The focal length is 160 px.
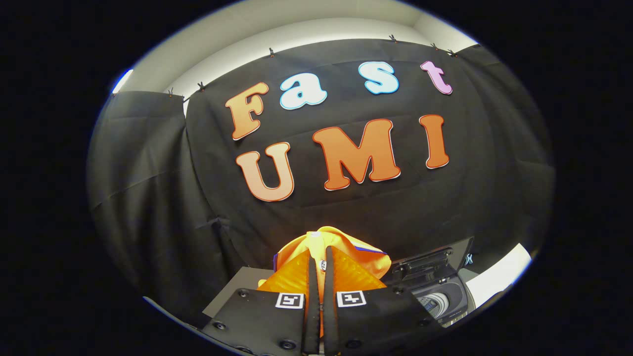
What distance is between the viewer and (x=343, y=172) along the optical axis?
73.8 centimetres

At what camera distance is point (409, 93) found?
615 mm

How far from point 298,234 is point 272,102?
0.845m

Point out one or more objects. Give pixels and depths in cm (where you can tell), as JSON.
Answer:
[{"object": "flat grey sheet", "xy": [248, 278], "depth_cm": 41.9}, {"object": "orange cloth", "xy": [341, 242]}, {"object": "washing machine", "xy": [439, 296]}, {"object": "black cloth wall", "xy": [163, 198]}, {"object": "white table", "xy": [499, 282]}]

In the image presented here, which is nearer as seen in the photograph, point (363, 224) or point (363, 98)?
point (363, 98)

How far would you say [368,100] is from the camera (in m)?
0.655

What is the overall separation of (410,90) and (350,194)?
0.729 meters

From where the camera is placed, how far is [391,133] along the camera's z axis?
67.4 cm

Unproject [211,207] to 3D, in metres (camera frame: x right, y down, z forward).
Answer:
(-0.707, 0.203, 0.834)

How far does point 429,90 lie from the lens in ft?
1.934

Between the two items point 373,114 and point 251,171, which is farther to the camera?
point 251,171

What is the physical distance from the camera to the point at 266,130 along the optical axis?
29.43 inches

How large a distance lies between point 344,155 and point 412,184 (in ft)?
1.267

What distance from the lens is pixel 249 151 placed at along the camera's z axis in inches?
30.85

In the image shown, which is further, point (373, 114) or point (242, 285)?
point (373, 114)

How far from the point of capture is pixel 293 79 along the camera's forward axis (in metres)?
0.677

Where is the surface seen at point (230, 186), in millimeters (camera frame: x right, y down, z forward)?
(-538, 39, 840)

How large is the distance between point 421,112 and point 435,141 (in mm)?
189
